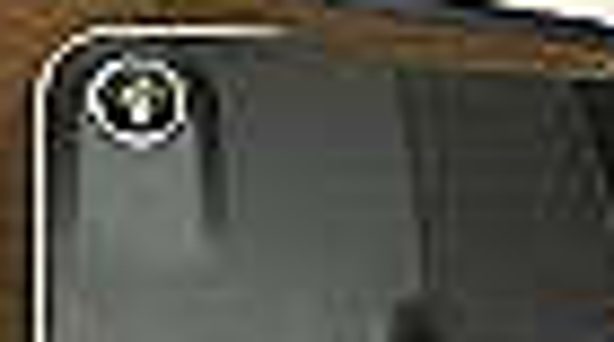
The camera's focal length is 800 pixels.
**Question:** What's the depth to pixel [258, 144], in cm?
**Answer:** approx. 51 cm

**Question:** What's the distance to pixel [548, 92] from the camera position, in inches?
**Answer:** approx. 25 in

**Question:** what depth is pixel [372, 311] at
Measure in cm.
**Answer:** approx. 49 cm

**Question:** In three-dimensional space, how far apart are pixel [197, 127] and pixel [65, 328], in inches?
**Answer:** approx. 5 in

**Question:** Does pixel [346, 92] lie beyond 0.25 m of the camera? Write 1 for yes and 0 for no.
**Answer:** 1

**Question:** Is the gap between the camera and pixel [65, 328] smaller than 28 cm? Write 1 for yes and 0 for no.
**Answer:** 0

